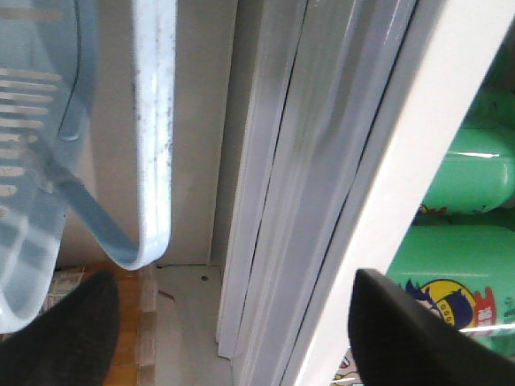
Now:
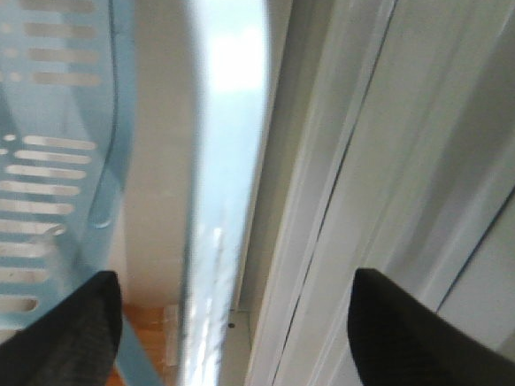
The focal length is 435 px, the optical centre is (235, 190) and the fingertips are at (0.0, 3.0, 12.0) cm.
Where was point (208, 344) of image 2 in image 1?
[157, 140]
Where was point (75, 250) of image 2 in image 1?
[48, 153]
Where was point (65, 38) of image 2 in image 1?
out of view
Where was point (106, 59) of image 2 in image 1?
out of view
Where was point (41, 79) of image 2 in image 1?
[6, 14]
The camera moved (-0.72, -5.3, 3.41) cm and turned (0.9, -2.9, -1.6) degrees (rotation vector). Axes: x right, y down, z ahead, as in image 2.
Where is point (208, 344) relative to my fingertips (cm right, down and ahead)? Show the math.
Same point in image 1: (157, 140)
Lens distortion: small
With the camera's turn undone = (157, 140) rotated by (-0.9, 2.9, 1.6) degrees = (181, 145)
Disparity in y = 145 - 344 = -199 px
Pixels from centre = 145 - 190 = -45 px
Depth = (focal length × move down - pixels from centre × move ahead) / disparity = (435 × (-5.3) - (-45) × 3.41) / (-199) = (-2305.5 - (-153.45)) / (-199) = -2152.05 / (-199) = 10.8 cm
Right of the camera = (x - centre x) × depth / focal length = (208 - 235) × 10.8 / 435 = -0.7 cm
Down from the camera = (y - centre y) × depth / focal length = (344 - 190) × 10.8 / 435 = 3.8 cm
Offset = (right, down, depth) - fingertips = (-0.7, 3.8, 10.8) - (0.0, 3.0, 12.0) = (-0.7, 0.8, -1.2) cm
If I closed now, would that point be between the fingertips? yes
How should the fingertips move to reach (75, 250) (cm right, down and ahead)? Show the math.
Same point in image 1: (48, 153)
Lens distortion: small
With the camera's turn undone = (48, 153) rotated by (-0.9, 2.9, 1.6) degrees = (75, 156)
Disparity in y = 156 - 250 = -94 px
Pixels from centre = 156 - 190 = -34 px
Depth = (focal length × move down - pixels from centre × move ahead) / disparity = (435 × (-5.3) - (-34) × 3.41) / (-94) = (-2305.5 - (-115.94)) / (-94) = -2189.56 / (-94) = 23.3 cm
Right of the camera = (x - centre x) × depth / focal length = (75 - 235) × 23.3 / 435 = -8.6 cm
Down from the camera = (y - centre y) × depth / focal length = (250 - 190) × 23.3 / 435 = 3.2 cm
Offset = (right, down, depth) - fingertips = (-8.6, 3.2, 23.3) - (0.0, 3.0, 12.0) = (-8.6, 0.2, 11.3) cm
If I closed now, would that point be between the fingertips? no
